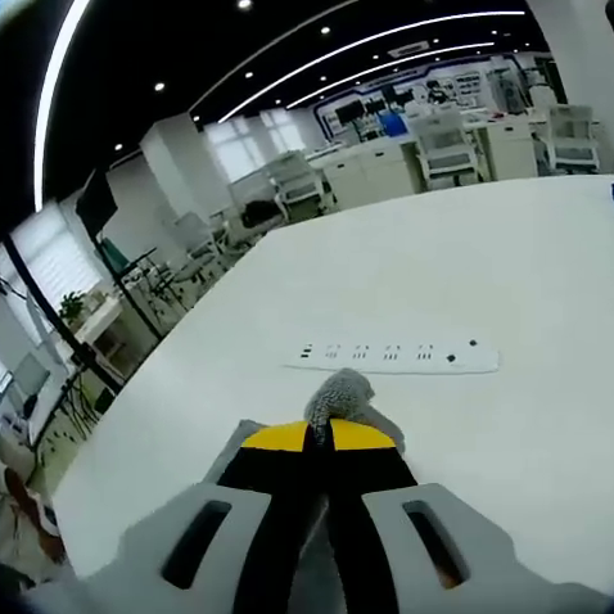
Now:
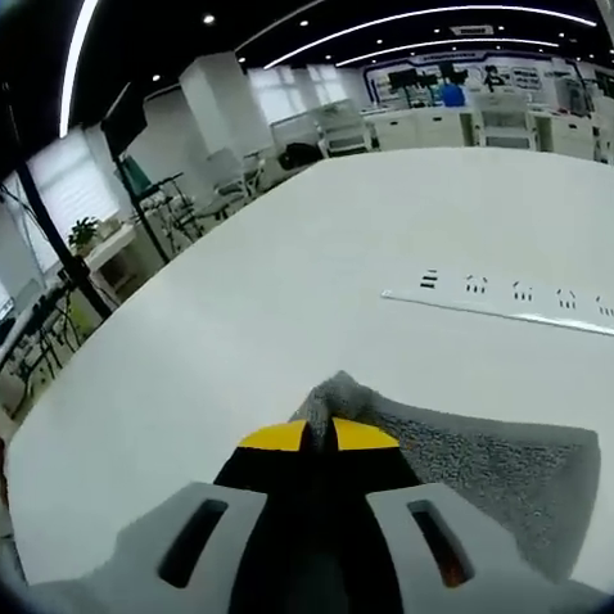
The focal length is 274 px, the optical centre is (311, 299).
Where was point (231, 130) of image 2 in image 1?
[195, 191]
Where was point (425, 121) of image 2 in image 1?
[369, 158]
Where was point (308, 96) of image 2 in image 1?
[264, 143]
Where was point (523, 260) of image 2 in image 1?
[375, 325]
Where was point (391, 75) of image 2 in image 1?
[338, 110]
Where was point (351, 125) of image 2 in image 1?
[301, 174]
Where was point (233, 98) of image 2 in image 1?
[192, 158]
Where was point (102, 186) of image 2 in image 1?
[81, 258]
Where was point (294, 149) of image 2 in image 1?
[253, 208]
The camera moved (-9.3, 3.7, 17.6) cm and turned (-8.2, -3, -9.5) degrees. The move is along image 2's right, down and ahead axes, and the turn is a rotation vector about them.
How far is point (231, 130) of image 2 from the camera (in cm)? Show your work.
In image 1: (195, 191)
Lens distortion: too large to triangulate
Depth by eye ≈ 332.0 cm
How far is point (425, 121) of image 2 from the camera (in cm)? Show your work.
In image 1: (369, 158)
Lens distortion: too large to triangulate
Depth by eye ≈ 178.0 cm
